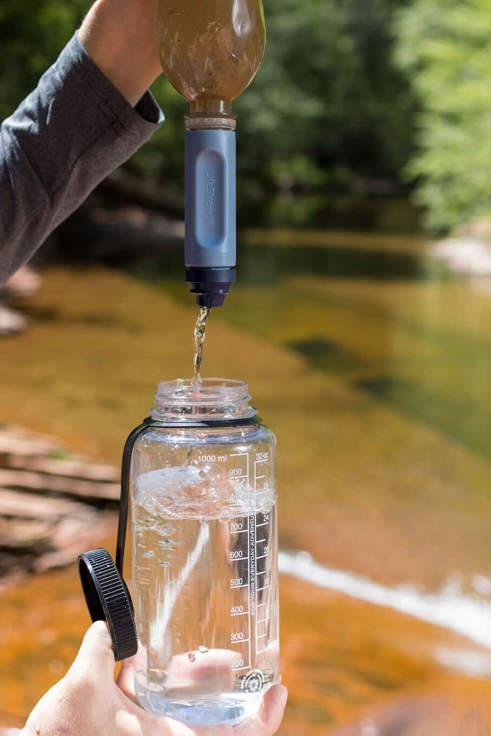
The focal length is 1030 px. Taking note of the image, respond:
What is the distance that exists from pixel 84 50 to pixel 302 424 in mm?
7915

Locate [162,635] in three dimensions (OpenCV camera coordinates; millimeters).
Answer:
(-143, 444, 1789)

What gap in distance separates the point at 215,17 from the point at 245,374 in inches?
369

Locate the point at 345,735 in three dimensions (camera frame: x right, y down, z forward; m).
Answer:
(0.41, 1.55, 4.67)

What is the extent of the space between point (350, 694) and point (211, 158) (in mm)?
4069

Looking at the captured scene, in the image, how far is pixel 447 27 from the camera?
30127mm

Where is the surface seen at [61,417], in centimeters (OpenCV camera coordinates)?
(-153, 41, 860)

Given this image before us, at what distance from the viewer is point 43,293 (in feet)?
47.9

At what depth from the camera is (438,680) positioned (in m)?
5.36

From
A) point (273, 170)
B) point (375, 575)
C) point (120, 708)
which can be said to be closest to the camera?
point (120, 708)

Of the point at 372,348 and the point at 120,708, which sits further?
the point at 372,348

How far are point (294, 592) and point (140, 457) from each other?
468 centimetres

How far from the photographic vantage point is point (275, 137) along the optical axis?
95.6 ft

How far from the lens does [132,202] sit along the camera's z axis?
72.9 feet

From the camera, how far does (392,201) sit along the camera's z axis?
37.0 m

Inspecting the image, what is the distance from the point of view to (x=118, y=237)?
68.3ft

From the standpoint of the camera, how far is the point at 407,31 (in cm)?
3115

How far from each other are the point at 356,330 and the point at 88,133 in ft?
40.5

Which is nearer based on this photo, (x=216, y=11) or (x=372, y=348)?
(x=216, y=11)

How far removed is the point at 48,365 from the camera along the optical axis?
10.3 meters

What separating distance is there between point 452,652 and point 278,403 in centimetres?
439

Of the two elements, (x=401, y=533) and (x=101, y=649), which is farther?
(x=401, y=533)

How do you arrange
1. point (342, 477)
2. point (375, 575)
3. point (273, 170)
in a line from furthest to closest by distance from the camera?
1. point (273, 170)
2. point (342, 477)
3. point (375, 575)
